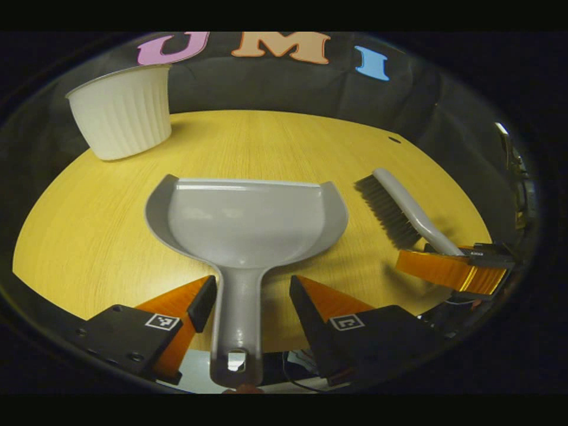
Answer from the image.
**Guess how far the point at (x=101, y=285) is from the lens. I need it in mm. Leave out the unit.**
99

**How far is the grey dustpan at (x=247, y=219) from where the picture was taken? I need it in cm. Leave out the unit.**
17.8

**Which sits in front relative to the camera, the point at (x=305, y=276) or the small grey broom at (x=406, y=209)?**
point at (x=305, y=276)

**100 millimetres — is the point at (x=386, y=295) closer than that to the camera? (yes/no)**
No

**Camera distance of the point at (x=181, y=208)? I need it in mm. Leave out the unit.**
170

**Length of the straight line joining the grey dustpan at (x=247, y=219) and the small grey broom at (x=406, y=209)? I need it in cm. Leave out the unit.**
17.6

